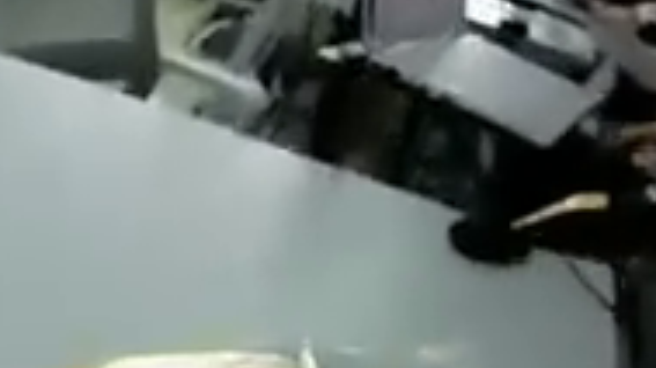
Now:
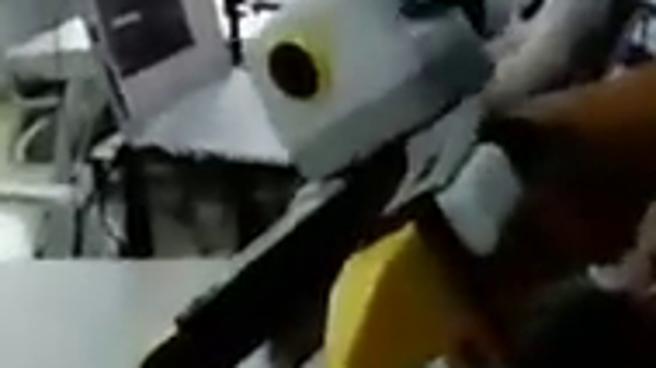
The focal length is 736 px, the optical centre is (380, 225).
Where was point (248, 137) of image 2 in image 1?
[483, 93]
